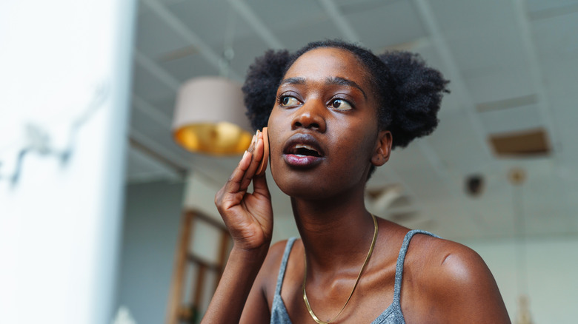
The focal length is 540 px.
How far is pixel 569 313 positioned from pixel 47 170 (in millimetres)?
7862

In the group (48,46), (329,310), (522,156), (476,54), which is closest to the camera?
(48,46)

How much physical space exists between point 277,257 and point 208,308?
242mm

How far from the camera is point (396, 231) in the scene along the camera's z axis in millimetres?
945

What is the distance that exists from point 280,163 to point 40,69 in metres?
0.36

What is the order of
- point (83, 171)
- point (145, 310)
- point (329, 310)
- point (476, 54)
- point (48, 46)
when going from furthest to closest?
point (145, 310) > point (476, 54) > point (329, 310) > point (48, 46) > point (83, 171)

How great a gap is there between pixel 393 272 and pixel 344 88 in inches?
12.1

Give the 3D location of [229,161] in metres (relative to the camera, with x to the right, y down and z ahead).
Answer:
(-0.66, 0.00, 6.02)

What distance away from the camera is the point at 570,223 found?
6953 millimetres

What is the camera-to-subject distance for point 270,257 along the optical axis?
1111mm

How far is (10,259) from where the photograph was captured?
2.03 feet

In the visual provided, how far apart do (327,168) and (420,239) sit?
21 cm

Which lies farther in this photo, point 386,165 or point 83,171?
point 386,165

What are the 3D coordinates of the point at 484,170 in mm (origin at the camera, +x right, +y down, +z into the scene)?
(2032, 89, 5648)

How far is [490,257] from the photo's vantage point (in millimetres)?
7820

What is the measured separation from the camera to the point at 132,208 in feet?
22.8

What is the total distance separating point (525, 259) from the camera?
762 cm

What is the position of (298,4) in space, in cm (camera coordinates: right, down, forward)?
(6, -98, 337)

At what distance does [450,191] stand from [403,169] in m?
0.90

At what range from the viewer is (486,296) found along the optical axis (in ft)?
2.53

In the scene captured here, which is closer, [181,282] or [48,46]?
[48,46]

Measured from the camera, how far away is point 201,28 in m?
3.74

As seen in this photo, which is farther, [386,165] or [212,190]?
[212,190]
